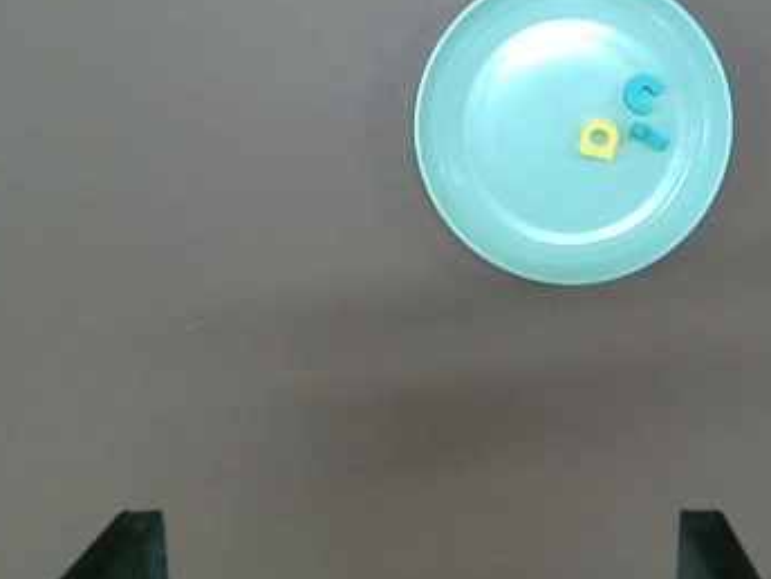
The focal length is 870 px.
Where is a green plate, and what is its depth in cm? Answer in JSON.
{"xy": [509, 66], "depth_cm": 55.2}
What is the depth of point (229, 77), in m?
0.560
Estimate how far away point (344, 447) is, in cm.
58.7
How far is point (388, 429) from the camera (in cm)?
58.6
